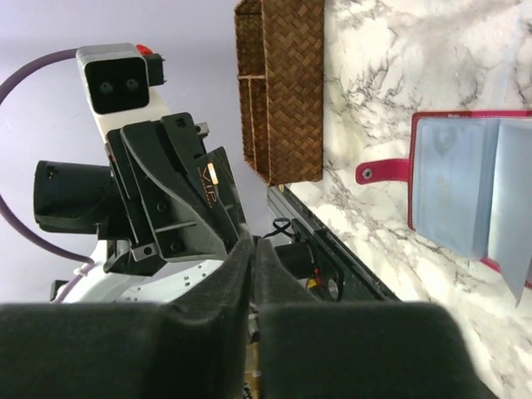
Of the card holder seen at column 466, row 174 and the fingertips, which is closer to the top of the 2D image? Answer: the card holder seen at column 466, row 174
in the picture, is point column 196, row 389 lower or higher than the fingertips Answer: lower
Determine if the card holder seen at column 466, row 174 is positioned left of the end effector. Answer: nope
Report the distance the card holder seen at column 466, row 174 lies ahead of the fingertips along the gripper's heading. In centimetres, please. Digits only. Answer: 7
